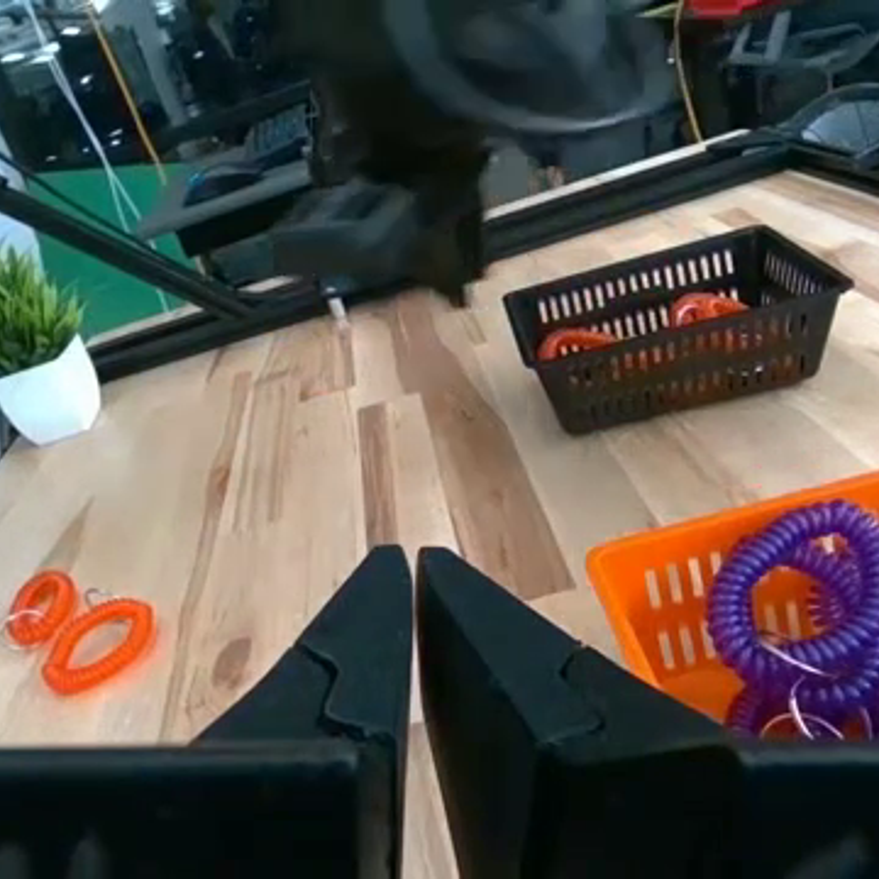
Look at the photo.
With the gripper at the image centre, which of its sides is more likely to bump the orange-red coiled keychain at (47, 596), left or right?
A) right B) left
B
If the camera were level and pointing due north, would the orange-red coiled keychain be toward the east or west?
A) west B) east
A
